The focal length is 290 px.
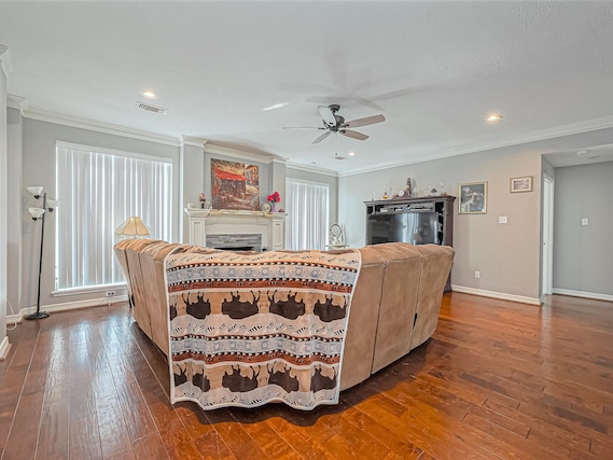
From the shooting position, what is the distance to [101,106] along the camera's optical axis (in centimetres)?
359

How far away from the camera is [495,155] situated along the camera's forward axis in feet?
15.6

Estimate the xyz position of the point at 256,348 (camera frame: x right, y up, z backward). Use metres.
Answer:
(-0.29, -0.71, -1.75)

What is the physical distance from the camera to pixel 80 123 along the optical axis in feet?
13.2

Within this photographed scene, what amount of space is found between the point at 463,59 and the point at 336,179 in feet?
16.7

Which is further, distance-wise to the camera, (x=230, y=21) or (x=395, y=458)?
(x=230, y=21)

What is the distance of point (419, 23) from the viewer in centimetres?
203

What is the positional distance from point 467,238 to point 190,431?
5.01 meters

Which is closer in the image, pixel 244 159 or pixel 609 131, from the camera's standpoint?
pixel 609 131

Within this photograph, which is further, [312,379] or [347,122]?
[347,122]

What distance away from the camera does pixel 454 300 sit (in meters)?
4.57

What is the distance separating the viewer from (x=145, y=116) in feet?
12.9

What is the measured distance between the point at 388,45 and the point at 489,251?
394 cm

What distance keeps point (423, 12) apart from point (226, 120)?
2.81m

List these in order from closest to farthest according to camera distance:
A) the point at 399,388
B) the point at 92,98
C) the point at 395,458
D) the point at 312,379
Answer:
the point at 395,458 → the point at 312,379 → the point at 399,388 → the point at 92,98

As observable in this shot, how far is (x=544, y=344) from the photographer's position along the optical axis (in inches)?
111

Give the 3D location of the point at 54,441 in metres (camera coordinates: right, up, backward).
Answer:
(-1.32, -1.11, -1.55)

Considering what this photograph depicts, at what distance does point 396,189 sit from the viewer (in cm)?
620

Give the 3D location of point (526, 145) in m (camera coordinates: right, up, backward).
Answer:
(3.42, 1.30, -4.41)

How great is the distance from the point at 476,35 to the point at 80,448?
359cm

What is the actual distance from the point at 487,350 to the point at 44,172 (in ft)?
18.1

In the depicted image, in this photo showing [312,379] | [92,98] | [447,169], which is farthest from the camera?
[447,169]

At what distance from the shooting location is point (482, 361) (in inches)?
96.0
